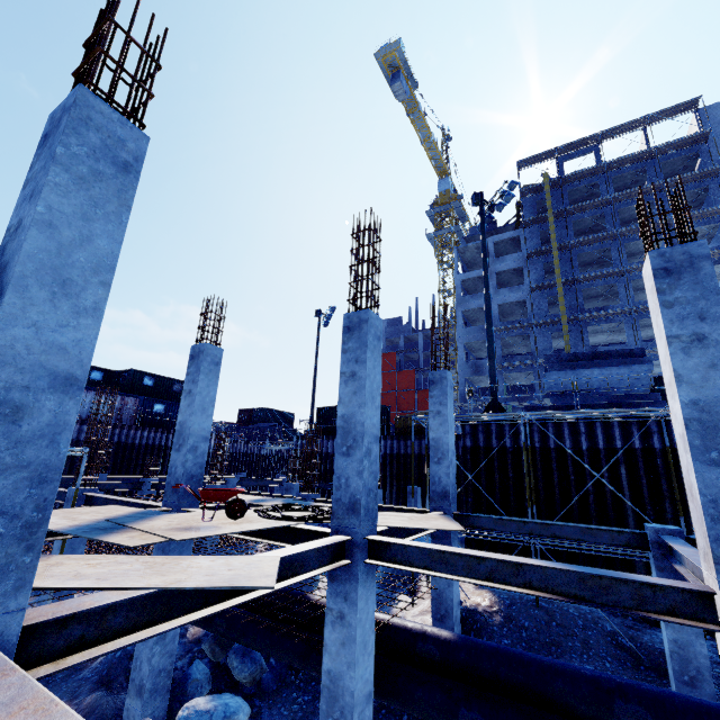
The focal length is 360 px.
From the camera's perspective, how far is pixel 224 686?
8906mm

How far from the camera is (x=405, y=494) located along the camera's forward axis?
23.6 meters

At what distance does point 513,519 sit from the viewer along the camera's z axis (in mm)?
9367

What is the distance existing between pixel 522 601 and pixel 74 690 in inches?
493

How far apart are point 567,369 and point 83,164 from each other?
60.7 feet

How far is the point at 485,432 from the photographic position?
570 inches

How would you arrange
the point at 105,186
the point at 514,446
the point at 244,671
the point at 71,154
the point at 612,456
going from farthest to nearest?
the point at 514,446 → the point at 612,456 → the point at 244,671 → the point at 105,186 → the point at 71,154

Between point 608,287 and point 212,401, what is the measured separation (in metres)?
40.5

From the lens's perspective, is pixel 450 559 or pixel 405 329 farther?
pixel 405 329

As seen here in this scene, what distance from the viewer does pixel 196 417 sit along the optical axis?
30.0 ft

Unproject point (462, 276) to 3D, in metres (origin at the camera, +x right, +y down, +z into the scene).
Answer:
(12.32, -10.03, 43.09)

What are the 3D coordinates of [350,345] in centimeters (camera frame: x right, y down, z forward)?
(-19, -28, 713)

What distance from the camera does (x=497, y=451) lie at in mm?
14016

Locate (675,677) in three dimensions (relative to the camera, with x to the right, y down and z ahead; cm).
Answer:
(625, 629, 713)

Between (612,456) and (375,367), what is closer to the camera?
(375,367)

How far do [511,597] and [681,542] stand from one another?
6140 millimetres

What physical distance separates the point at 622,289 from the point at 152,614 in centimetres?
4194

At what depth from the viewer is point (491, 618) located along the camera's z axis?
10.7 meters

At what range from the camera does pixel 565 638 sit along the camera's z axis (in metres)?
9.79

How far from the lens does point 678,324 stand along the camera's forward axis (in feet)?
15.0

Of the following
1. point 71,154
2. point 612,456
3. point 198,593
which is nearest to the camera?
point 71,154

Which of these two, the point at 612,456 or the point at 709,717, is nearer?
the point at 709,717

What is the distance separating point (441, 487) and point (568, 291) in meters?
34.0
